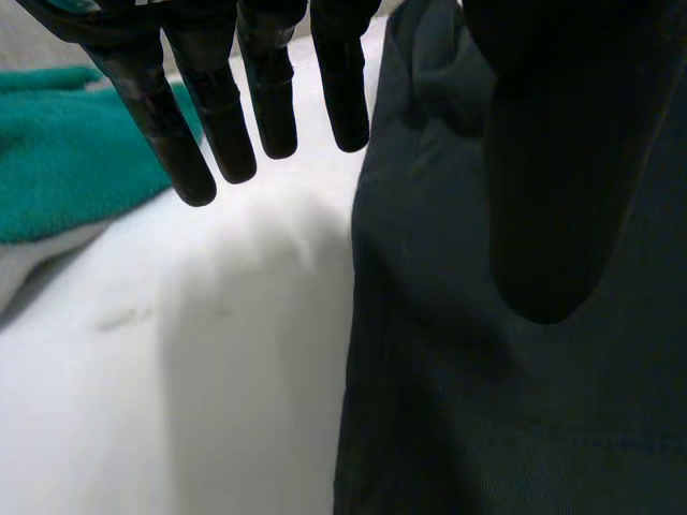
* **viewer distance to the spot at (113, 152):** 27.8 centimetres
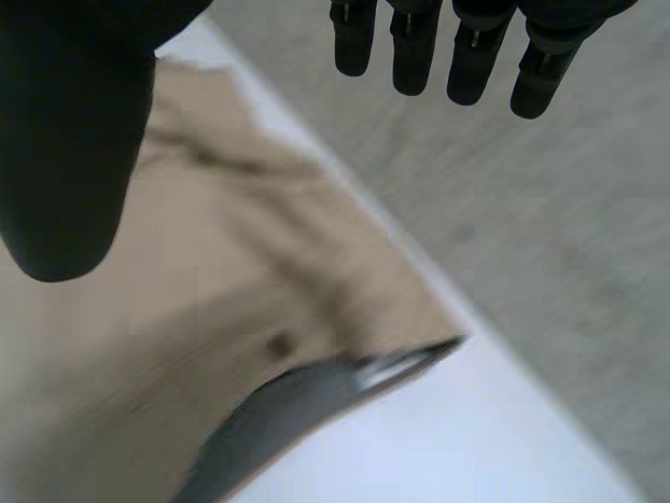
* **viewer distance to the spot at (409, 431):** 36.0 centimetres
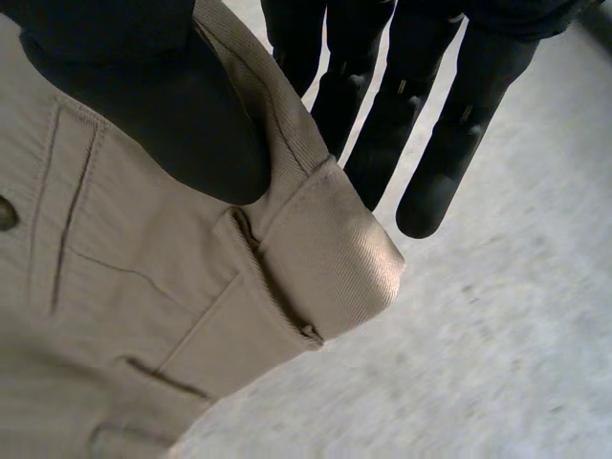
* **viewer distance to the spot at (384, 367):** 58.4 centimetres
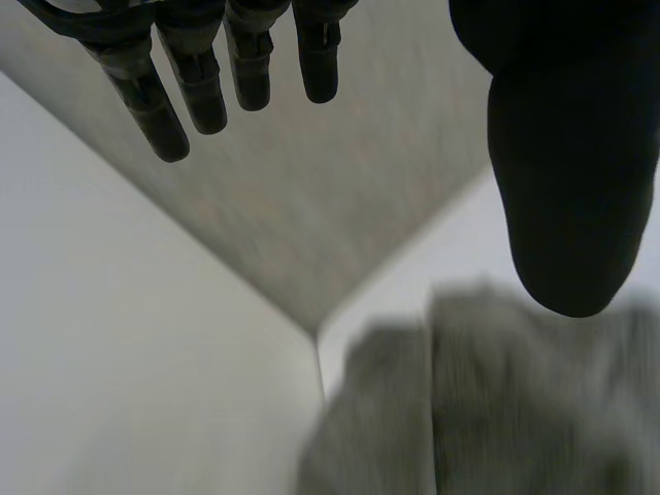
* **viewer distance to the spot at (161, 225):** 52.9 centimetres
